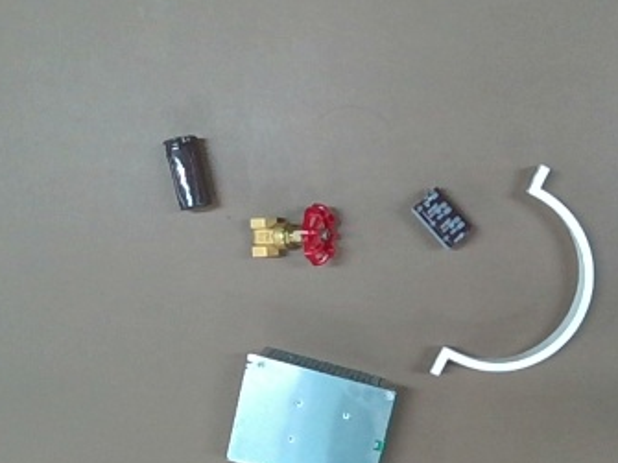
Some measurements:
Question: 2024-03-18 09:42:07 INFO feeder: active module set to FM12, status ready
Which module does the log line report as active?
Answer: FM12

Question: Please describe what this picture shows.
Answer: The picture shows two dark cylindrical components, a brass valve with a red wheel, a white curved bracket and a silver metal box on a plain brownish-grey surface.

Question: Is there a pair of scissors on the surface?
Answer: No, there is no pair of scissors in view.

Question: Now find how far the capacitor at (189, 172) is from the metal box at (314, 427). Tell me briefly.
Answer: My estimate is 0.243 meters.

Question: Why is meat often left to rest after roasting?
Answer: Resting allows the juices to redistribute, so that the meat stays moist when it is carved.

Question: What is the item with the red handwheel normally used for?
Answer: Controlling the flow of fluid

